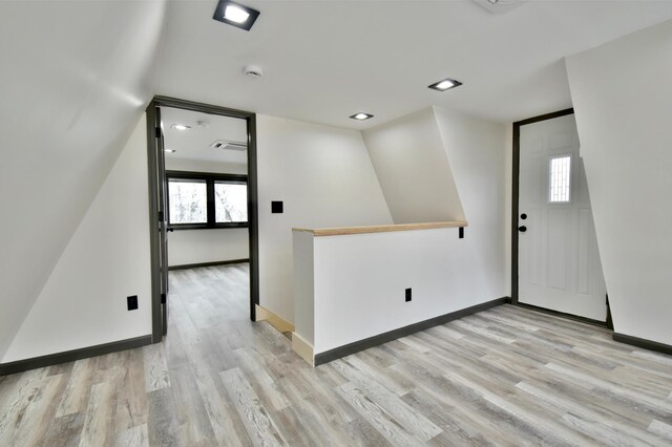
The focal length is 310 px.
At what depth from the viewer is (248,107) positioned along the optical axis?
287cm

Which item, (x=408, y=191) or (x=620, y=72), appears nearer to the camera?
(x=620, y=72)

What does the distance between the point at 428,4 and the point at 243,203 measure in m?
5.98

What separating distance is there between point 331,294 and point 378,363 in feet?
1.97

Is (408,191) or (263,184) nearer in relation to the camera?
(263,184)

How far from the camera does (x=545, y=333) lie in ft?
9.05

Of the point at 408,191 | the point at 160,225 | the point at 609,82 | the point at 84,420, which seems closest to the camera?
the point at 84,420

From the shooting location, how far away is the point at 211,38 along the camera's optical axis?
1.71m

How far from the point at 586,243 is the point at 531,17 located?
2347mm

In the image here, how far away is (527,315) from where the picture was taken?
325 centimetres

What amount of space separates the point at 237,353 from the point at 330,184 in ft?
6.50

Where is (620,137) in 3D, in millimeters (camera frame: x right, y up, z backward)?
(1888, 569, -2070)

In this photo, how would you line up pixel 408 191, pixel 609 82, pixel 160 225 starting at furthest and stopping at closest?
pixel 408 191, pixel 160 225, pixel 609 82

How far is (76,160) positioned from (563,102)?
143 inches

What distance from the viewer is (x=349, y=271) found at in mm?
2373

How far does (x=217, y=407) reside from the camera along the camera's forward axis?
1.76 meters

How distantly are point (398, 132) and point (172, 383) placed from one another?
296cm

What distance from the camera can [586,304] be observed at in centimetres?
301

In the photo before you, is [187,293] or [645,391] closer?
[645,391]

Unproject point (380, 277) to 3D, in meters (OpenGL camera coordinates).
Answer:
(0.37, -0.44, -2.56)

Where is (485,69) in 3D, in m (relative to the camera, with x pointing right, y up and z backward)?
(1.04, 1.07, -2.16)

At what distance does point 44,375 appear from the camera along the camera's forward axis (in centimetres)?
211

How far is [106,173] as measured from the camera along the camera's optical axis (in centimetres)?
231
